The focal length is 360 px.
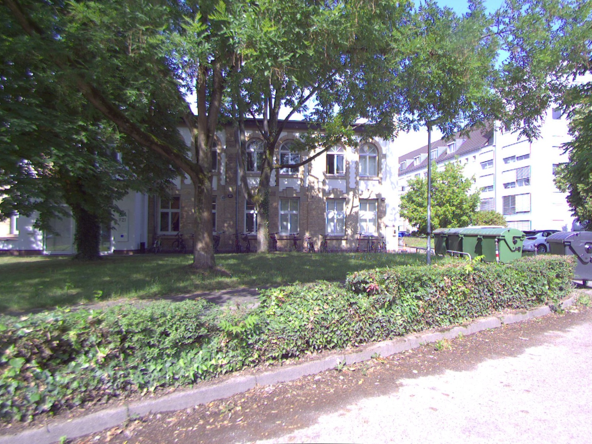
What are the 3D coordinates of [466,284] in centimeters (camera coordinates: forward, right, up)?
(507, 245, -86)

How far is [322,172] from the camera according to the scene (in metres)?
22.8

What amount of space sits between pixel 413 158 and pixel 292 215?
175 feet

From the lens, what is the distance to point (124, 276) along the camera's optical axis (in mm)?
8808

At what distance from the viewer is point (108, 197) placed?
12.2 m

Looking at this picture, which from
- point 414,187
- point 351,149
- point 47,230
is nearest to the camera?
point 47,230

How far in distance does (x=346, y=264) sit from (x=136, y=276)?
5.69 m

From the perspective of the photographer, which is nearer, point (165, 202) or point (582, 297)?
point (582, 297)

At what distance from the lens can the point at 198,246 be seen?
22210 mm

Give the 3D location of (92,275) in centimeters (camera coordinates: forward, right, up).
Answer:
(907, -487, -124)

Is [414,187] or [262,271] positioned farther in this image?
[414,187]

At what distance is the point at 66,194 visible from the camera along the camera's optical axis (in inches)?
369

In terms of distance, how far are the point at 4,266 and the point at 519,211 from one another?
47829mm

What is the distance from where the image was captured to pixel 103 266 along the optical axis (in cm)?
1062

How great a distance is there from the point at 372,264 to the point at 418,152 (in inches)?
2459

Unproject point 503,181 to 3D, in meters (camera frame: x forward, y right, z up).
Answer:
(45.58, 26.90, 5.07)

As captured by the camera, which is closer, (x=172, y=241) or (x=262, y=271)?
(x=262, y=271)

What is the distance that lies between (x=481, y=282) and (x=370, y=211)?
18864 millimetres

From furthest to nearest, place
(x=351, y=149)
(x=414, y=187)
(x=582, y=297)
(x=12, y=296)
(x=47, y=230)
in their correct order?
(x=414, y=187) → (x=351, y=149) → (x=47, y=230) → (x=582, y=297) → (x=12, y=296)

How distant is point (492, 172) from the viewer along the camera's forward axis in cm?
4736

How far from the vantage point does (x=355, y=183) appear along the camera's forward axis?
909 inches

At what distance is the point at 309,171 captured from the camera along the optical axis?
75.1ft

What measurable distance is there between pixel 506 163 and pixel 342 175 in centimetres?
3293
